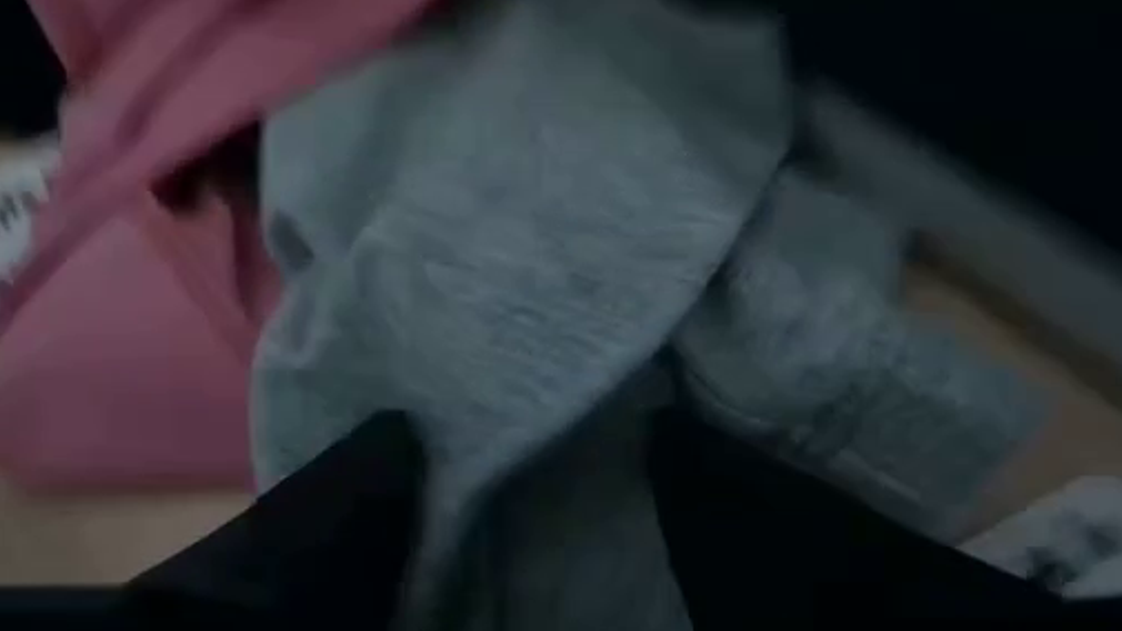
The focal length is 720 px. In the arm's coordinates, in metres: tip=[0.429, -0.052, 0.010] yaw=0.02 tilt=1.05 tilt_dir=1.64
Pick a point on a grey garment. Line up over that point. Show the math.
Grey garment: pixel (525, 285)
Where the gripper would land: (532, 431)
Error right in the picture ≈ -0.001 m
Error up in the picture ≈ 0.018 m
Picture right, in the arm's axes = (cos(yaw), sin(yaw)) = (cos(0.02), sin(0.02)) = (1.000, 0.020)
Picture up, in the arm's axes = (-sin(yaw), cos(yaw)) = (-0.020, 1.000)
Move = error right × picture right + error up × picture up = -0.001 × (1.000, 0.020) + 0.018 × (-0.020, 1.000) = (-0.001, 0.018) m
Goal = tip + move = (0.429, -0.052) + (-0.001, 0.018) = (0.428, -0.034) m
Distance to move = √((-0.001)² + 0.018²) = 0.018 m
Lined up to begin with (within 0.02 m)? 0.018 < 0.02, so yes
